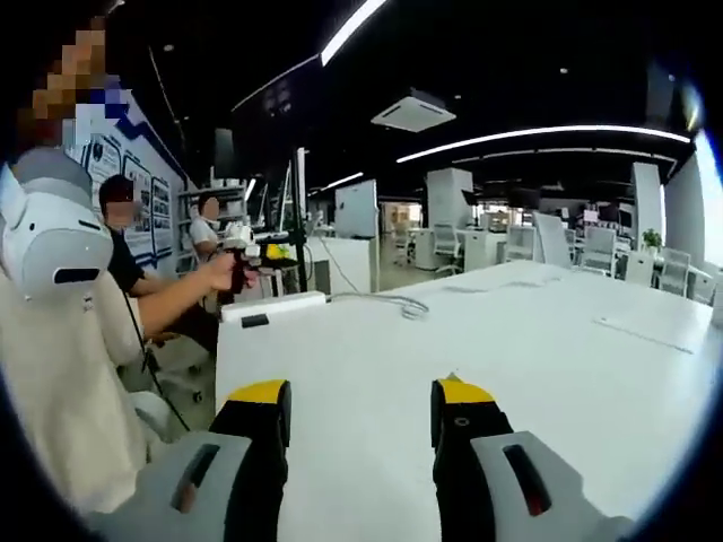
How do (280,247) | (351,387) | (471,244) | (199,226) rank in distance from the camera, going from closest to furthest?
(351,387) → (280,247) → (199,226) → (471,244)

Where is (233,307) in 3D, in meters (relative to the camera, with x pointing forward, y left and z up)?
(0.436, 0.262, -0.067)

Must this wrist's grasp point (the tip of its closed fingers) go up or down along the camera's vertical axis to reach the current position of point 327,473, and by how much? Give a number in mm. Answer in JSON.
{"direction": "down", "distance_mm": 87}

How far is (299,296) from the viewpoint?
1.680 ft

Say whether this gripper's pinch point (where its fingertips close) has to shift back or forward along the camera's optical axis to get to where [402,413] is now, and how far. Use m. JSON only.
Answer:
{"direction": "forward", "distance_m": 0.060}

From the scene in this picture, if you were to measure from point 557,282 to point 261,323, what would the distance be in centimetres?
81.3

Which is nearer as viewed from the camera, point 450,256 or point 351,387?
point 351,387

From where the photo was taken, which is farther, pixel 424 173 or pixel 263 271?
pixel 424 173

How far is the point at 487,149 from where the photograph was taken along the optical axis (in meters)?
3.99

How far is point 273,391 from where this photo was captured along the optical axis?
92 mm

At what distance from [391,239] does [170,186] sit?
4.60m

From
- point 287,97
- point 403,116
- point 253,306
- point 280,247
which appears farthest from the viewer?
point 403,116

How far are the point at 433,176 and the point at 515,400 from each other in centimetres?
542.1

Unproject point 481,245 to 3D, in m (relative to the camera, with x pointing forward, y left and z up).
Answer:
(3.249, -1.821, 0.443)

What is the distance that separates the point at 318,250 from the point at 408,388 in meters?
1.85

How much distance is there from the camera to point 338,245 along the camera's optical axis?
2030mm

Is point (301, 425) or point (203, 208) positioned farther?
point (203, 208)

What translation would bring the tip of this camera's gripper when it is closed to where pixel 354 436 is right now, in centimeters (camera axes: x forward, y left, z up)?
(3.6, 1.7, -7.8)

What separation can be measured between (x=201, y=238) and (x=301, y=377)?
2.18 meters

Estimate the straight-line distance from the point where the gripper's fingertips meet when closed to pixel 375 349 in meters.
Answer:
0.19

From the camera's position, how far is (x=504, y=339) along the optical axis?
30.1 cm

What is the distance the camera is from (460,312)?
0.42 metres

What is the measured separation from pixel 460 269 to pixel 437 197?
1963mm

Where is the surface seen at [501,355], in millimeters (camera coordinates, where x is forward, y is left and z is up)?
(263, -185, -106)

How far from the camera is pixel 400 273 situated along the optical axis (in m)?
4.14

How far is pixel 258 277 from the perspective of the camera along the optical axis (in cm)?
52.8

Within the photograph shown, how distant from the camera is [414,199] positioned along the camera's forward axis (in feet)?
16.05
